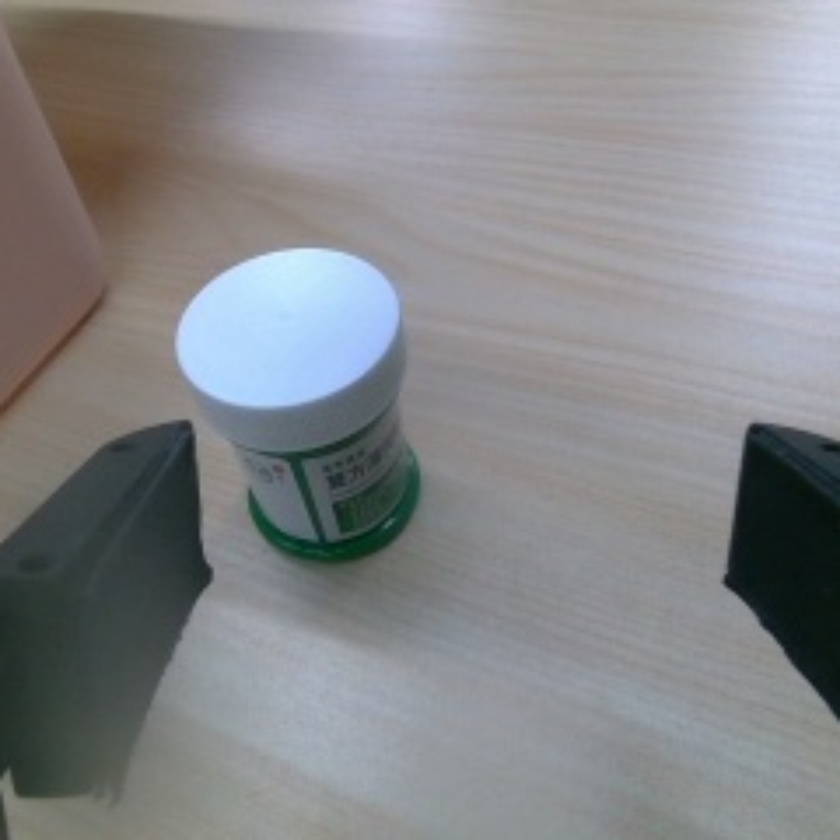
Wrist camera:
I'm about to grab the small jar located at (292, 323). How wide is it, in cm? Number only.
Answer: 3.2
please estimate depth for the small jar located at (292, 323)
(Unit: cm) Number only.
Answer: 13.4
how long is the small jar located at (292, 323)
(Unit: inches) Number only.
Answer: 2.5
